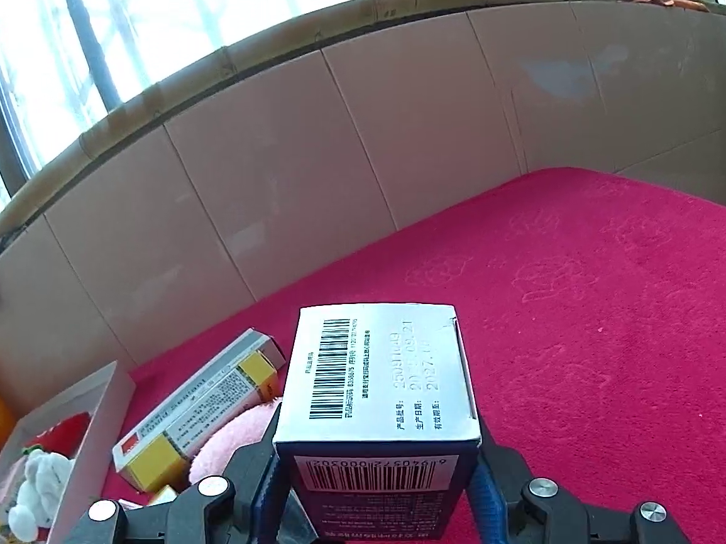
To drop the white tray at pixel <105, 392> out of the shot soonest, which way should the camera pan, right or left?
right
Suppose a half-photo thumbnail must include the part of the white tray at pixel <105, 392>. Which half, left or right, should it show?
left
